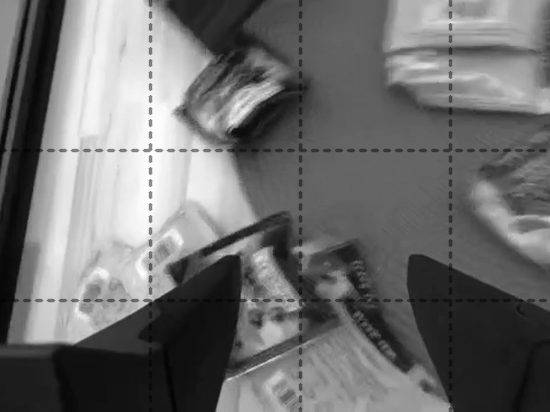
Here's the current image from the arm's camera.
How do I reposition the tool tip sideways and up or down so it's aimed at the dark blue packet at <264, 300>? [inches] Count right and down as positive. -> (-0.9, 1.7)
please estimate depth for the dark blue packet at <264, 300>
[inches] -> 6.8
